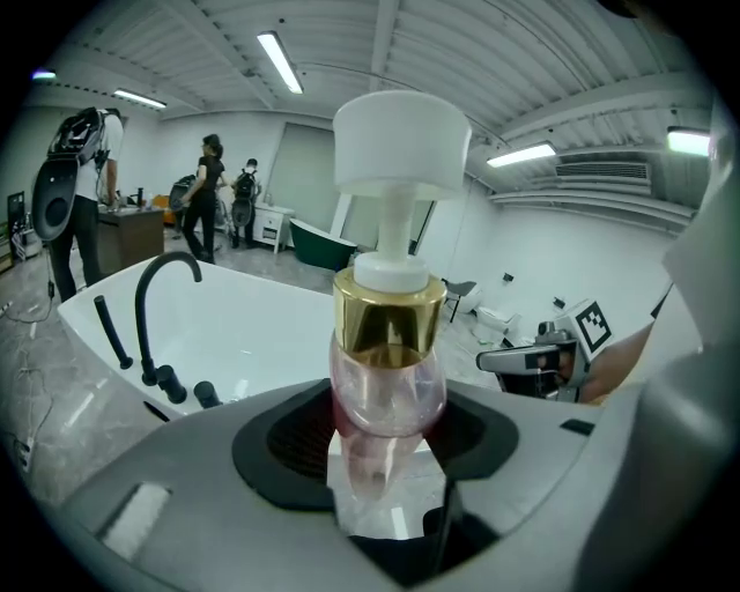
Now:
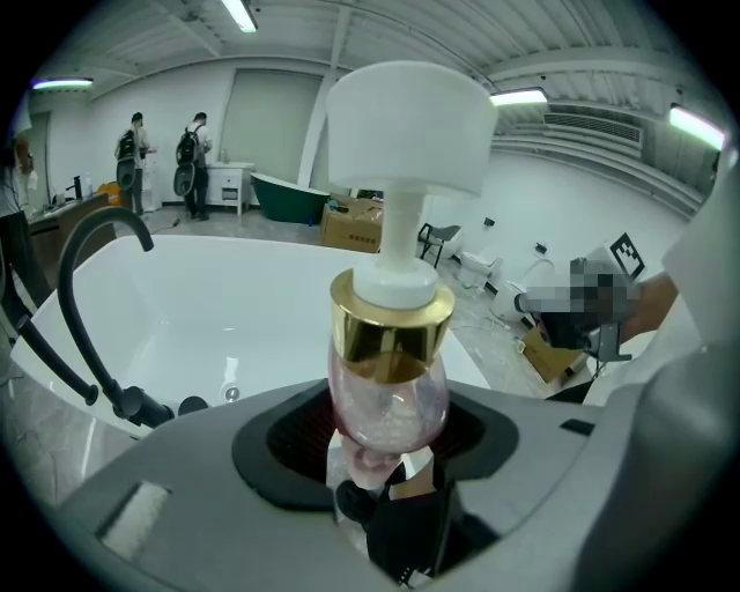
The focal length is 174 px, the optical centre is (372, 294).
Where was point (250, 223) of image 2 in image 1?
[283, 262]
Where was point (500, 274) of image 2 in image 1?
[516, 330]
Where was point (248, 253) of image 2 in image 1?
[272, 293]
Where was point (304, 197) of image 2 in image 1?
[334, 246]
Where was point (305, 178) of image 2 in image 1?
[337, 229]
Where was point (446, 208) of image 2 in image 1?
[467, 263]
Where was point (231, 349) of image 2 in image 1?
[247, 372]
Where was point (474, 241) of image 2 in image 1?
[493, 297]
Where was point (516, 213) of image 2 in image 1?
[534, 268]
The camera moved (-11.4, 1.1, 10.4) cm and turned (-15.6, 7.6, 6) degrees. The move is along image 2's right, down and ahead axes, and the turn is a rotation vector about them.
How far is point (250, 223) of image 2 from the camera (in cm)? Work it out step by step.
Same point in image 1: (283, 262)
Lens distortion: too large to triangulate
Estimated depth ≈ 213.1 cm
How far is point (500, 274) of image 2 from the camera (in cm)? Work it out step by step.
Same point in image 1: (516, 330)
Lens distortion: too large to triangulate
Estimated depth ≈ 273.1 cm
